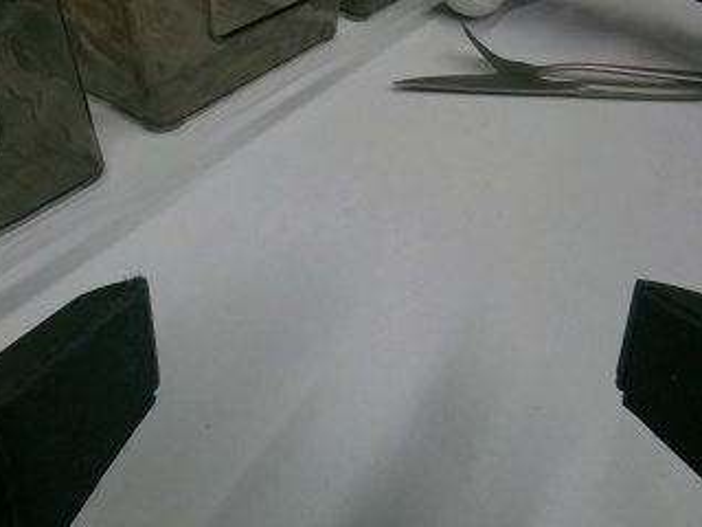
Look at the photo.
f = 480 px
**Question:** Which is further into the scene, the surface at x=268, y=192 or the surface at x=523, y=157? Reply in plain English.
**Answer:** Comparing the surface at x=268, y=192 with the surface at x=523, y=157, the object at greater depth is the surface at x=523, y=157.

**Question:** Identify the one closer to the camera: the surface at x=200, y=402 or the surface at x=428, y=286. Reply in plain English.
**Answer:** Of the surface at x=428, y=286 and the surface at x=200, y=402, the one nearer the lens is the surface at x=200, y=402.

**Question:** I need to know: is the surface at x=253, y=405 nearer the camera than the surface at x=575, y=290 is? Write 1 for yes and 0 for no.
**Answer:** 1

